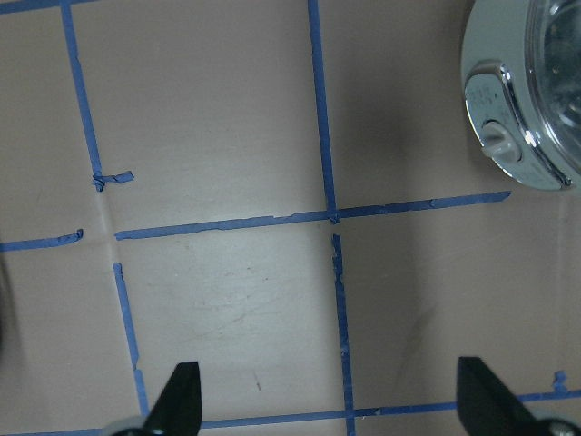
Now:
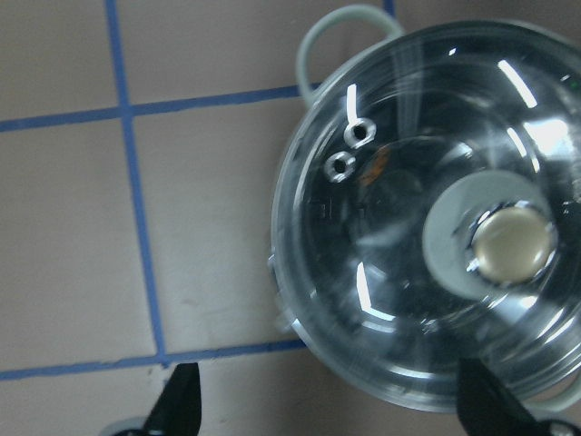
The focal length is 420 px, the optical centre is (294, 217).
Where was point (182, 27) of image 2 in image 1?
out of view
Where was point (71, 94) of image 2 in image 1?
out of view
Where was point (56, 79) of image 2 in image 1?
out of view
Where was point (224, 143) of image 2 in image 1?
out of view
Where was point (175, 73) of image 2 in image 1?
out of view
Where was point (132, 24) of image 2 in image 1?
out of view
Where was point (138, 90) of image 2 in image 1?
out of view
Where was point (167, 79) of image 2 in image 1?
out of view
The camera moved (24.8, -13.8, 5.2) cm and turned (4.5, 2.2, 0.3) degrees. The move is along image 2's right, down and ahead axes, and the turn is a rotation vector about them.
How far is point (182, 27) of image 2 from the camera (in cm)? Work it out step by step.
Match in image 1: out of view, so can't triangulate
Estimated depth ≈ 34.7 cm
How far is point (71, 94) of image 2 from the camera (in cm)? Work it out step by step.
Match in image 1: out of view, so can't triangulate
Estimated depth ≈ 35.3 cm
